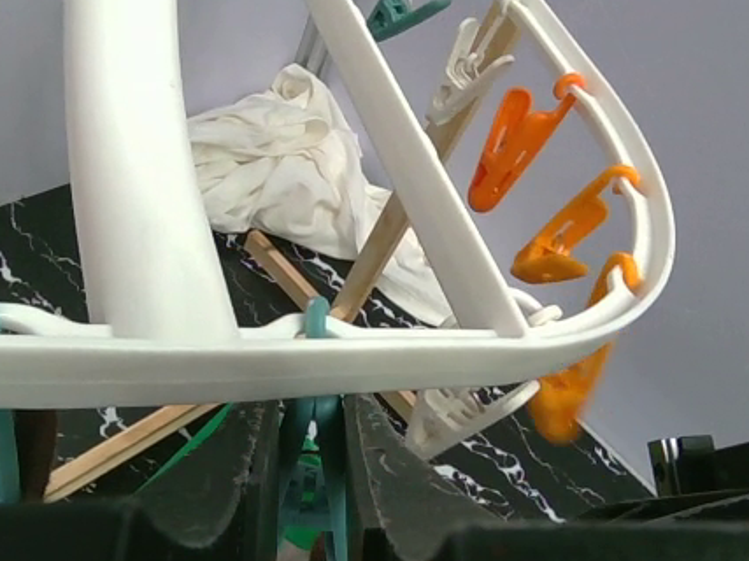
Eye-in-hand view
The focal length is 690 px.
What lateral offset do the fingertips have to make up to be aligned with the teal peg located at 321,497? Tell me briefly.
Close to 0.1 centimetres right.
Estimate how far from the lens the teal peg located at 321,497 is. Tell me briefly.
The depth is 13.5 centimetres.
